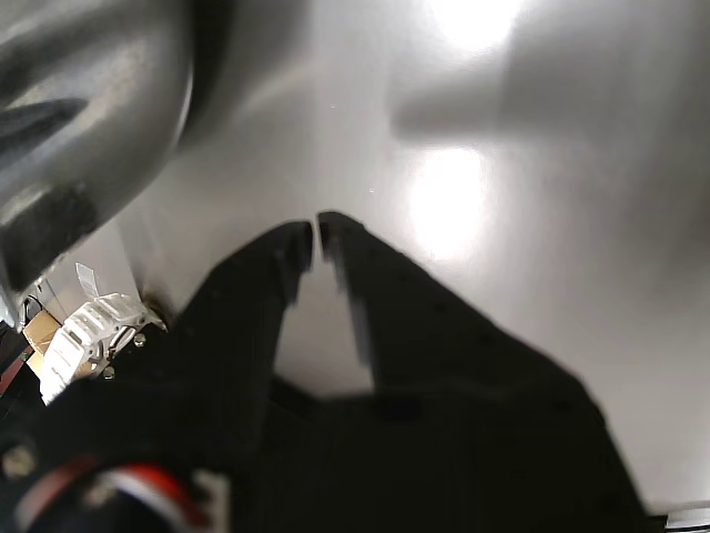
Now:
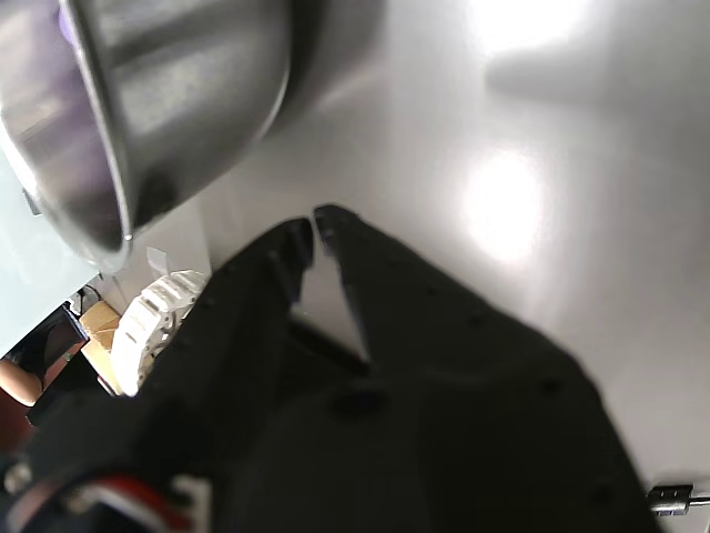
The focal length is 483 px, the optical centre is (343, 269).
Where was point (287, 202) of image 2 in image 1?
[206, 227]
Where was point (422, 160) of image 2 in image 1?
[357, 185]
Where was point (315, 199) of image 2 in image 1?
[236, 225]
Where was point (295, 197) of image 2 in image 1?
[214, 221]
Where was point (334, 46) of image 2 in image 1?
[248, 44]
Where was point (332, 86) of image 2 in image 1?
[246, 94]
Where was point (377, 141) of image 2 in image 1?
[302, 161]
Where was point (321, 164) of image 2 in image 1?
[239, 186]
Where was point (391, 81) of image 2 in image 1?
[317, 87]
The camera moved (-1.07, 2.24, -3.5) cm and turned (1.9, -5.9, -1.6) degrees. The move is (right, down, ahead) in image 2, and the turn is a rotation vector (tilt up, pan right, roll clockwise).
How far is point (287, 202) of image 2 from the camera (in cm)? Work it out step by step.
In image 1: (206, 227)
Lens distortion: small
Without the rotation = (206, 227) rotated by (-1.9, 5.9, 1.6) degrees = (260, 241)
Shift in y = 241 − 202 = 39 px
Pixels from centre = 241 − 269 = -28 px
Depth = (focal length × move down − pixels from centre × move ahead) ÷ shift = (483 × 2.24 − (-28) × (-3.5)) ÷ 39 = (1081.92 − 98) ÷ 39 = 983.92 ÷ 39 = 25.2 cm
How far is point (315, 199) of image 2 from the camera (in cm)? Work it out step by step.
In image 1: (236, 225)
Lens distortion: small
Without the rotation = (236, 225) rotated by (-1.9, 5.9, 1.6) degrees = (288, 240)
Shift in y = 240 − 199 = 41 px
Pixels from centre = 240 − 269 = -29 px
Depth = (focal length × move down − pixels from centre × move ahead) ÷ shift = (483 × 2.24 − (-29) × (-3.5)) ÷ 41 = (1081.92 − 101.5) ÷ 41 = 980.42 ÷ 41 = 23.9 cm
